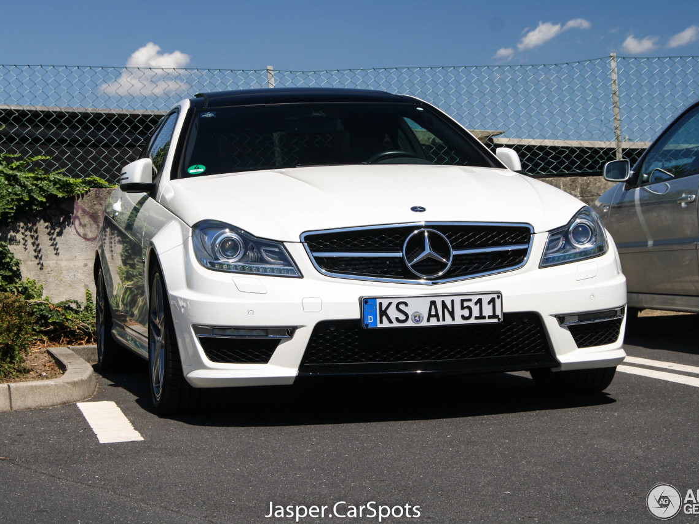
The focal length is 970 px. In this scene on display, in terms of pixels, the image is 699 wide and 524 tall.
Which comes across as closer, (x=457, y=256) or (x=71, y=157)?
(x=457, y=256)

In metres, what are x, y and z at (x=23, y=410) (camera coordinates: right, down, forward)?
(-1.67, 0.76, 4.93)

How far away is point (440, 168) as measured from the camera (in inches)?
203

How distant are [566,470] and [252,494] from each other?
1080 millimetres

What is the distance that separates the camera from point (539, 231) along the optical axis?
4.29 metres

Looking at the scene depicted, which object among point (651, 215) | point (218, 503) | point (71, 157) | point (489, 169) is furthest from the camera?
point (71, 157)

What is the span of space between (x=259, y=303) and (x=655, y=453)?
1650mm

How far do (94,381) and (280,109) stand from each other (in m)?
1.90

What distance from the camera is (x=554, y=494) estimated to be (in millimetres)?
3045

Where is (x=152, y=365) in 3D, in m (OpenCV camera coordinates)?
(-0.97, 0.51, 4.74)

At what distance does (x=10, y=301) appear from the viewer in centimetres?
560

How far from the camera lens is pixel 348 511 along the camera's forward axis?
2.94 m

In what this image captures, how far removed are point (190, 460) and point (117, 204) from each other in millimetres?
2879

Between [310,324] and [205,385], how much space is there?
0.55 meters

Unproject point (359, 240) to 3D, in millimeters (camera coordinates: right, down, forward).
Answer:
(42, -92, 4114)

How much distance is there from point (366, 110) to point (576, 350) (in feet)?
6.80

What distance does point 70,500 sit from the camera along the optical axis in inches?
124

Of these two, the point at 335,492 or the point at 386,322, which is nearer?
the point at 335,492

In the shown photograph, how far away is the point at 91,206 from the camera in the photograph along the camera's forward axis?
8.18 metres

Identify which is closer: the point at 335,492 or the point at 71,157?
the point at 335,492

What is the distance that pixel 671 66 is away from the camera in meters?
8.89

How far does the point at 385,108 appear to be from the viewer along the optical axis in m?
5.79

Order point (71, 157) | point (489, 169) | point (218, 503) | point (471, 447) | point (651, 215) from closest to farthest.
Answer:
1. point (218, 503)
2. point (471, 447)
3. point (489, 169)
4. point (651, 215)
5. point (71, 157)
